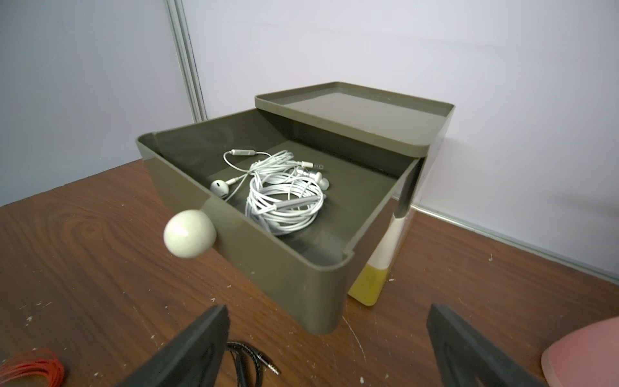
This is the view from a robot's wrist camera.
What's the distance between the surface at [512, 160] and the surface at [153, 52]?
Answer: 83.7cm
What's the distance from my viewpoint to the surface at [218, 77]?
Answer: 61.3cm
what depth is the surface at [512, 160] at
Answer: 37.2cm
